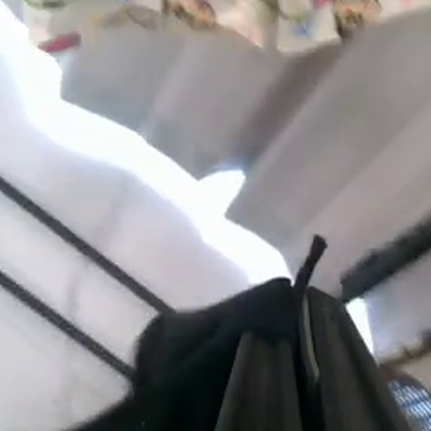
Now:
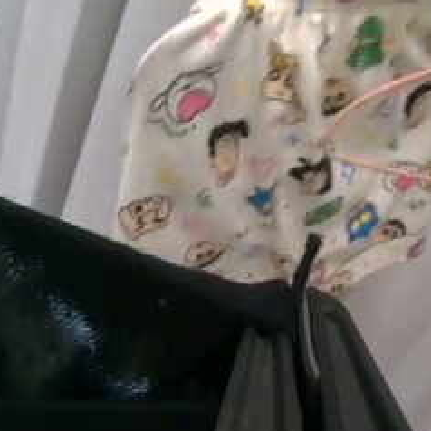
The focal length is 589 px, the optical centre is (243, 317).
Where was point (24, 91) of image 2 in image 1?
out of view
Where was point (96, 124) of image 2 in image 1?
out of view
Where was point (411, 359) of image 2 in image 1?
out of view
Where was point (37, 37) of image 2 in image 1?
out of view
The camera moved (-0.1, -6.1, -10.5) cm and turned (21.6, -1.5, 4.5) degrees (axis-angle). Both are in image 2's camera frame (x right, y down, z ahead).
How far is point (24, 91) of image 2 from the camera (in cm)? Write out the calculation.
In image 1: out of view, so can't triangulate
Depth ≈ 108.8 cm
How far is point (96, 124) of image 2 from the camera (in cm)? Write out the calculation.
In image 1: out of view, so can't triangulate
Depth ≈ 106.6 cm
